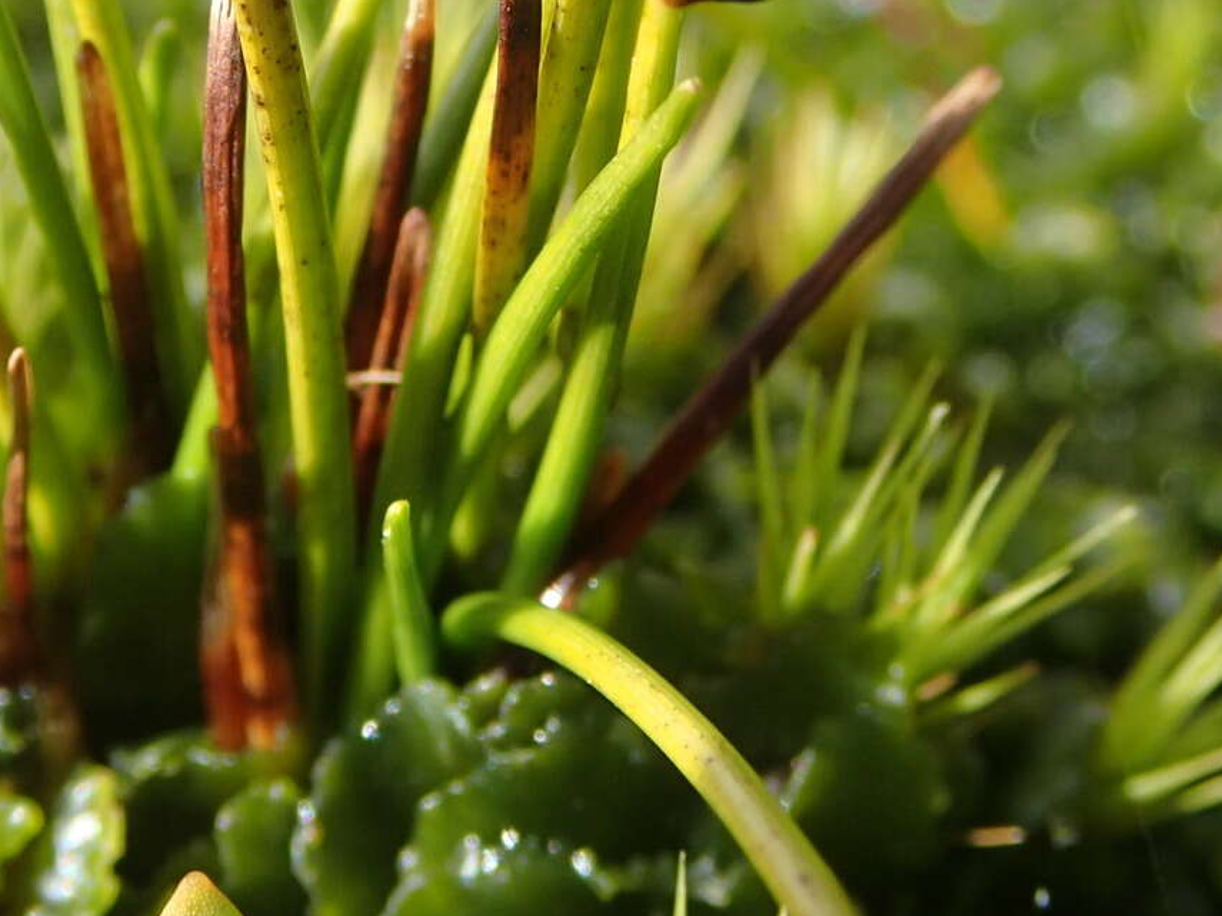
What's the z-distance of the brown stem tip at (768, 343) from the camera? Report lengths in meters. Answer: 0.057 m
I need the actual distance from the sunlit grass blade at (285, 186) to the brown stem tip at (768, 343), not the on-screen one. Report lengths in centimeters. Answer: 1.1 cm
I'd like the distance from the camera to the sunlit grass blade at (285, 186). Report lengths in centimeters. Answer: 5.1 cm
